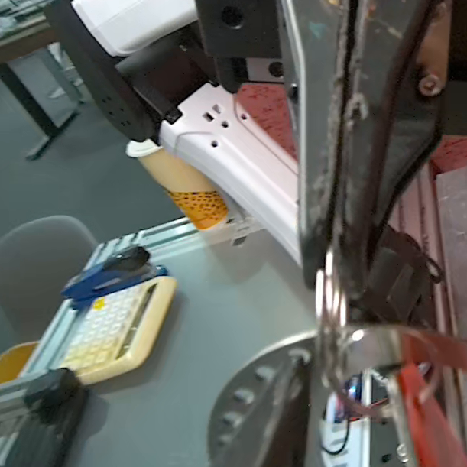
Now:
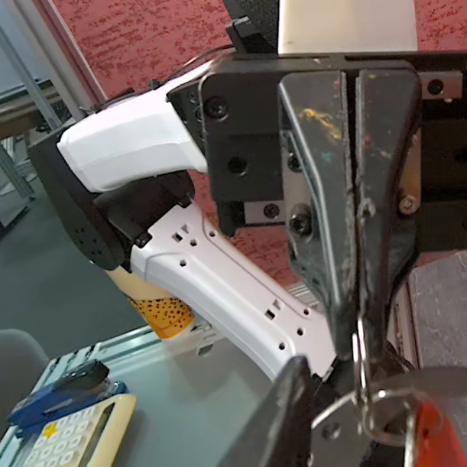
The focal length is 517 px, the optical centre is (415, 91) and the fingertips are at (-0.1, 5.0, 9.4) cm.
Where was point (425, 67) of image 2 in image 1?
out of view
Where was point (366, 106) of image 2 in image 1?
out of view
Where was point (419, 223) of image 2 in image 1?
[442, 106]
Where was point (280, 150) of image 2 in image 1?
[275, 6]
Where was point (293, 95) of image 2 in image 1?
out of view
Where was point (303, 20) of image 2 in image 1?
out of view
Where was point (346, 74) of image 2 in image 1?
out of view
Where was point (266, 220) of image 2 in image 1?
[272, 78]
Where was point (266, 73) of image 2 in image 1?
out of view
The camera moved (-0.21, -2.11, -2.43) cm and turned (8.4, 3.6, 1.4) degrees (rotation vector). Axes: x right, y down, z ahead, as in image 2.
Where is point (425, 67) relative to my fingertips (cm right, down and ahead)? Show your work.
Match in image 1: out of view, so can't triangulate
Depth ≈ 19.2 cm
Right of the camera = (x − centre x) × depth / focal length = (425 − 415) × 19.2 / 517 = 0.4 cm
Down from the camera = (y − centre y) × depth / focal length = (67 − 91) × 19.2 / 517 = -0.9 cm
Offset = (right, down, depth) − fingertips = (0.4, -0.9, 19.2) − (-0.1, 5.0, 9.4) = (0.5, -5.9, 9.8) cm
Would closing now pinch that exact spot? no
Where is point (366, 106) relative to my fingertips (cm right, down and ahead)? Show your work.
Match in image 1: out of view, so can't triangulate
Depth ≈ 15.5 cm
Right of the camera = (x − centre x) × depth / focal length = (366 − 415) × 15.5 / 517 = -1.5 cm
Down from the camera = (y − centre y) × depth / focal length = (106 − 91) × 15.5 / 517 = 0.4 cm
Offset = (right, down, depth) − fingertips = (-1.5, 0.4, 15.5) − (-0.1, 5.0, 9.4) = (-1.4, -4.6, 6.1) cm
Would closing now pinch that exact spot? no
